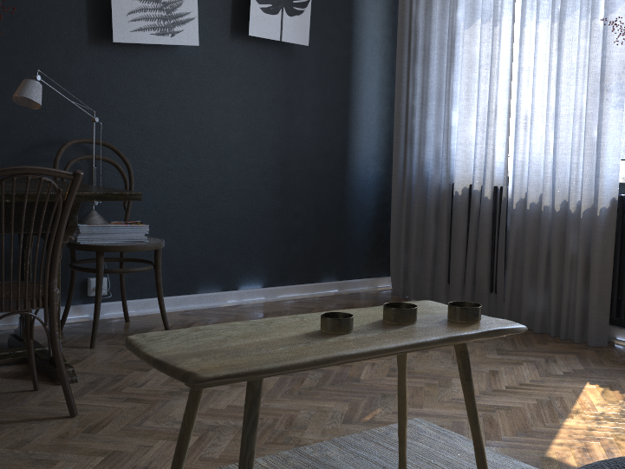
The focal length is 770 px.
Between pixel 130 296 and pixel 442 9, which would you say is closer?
pixel 130 296

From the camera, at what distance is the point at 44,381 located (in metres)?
2.96

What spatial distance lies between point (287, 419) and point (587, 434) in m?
0.99

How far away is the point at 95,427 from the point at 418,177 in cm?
273

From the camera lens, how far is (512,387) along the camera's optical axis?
9.80 ft

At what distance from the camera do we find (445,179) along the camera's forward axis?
14.7 ft

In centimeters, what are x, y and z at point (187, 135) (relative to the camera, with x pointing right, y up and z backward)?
(-68, 54, -424)

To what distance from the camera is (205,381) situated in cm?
118

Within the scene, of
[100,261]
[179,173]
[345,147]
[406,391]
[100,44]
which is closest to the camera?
[406,391]

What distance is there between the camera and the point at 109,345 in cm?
350

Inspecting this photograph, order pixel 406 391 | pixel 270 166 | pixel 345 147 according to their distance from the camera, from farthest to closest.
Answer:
1. pixel 345 147
2. pixel 270 166
3. pixel 406 391

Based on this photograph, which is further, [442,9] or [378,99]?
[378,99]

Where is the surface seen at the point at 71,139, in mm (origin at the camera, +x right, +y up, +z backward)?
(-1191, 474, -3884)

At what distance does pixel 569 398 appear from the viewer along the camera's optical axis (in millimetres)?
2856

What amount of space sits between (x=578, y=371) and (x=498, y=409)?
0.70 metres

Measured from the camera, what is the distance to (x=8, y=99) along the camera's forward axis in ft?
12.1

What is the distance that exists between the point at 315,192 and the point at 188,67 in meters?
1.10

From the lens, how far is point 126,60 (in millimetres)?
3998

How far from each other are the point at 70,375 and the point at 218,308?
1.49 m

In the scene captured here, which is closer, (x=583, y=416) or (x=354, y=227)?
(x=583, y=416)

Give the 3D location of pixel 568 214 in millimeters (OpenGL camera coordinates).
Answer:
(1263, 98, -3727)

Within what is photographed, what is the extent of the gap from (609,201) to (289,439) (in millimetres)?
2056

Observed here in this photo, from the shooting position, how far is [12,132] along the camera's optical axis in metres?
3.73
